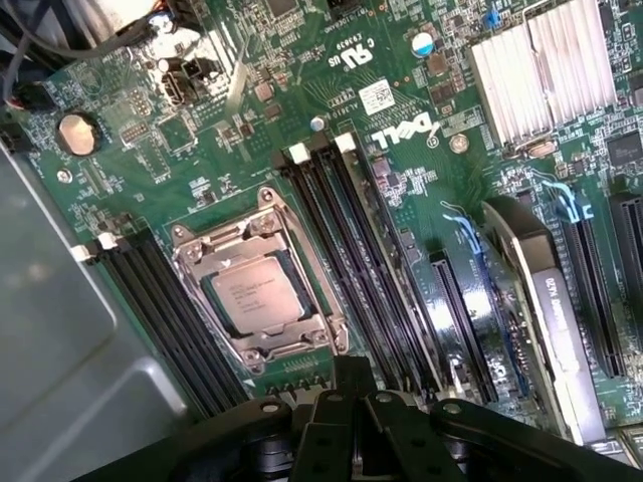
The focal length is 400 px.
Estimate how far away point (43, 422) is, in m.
0.183
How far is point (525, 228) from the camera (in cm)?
12.2
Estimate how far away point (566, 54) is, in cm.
14.8
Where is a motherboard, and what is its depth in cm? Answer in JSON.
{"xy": [299, 183], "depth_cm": 18.9}
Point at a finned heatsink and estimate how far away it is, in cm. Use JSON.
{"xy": [544, 72], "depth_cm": 15.1}
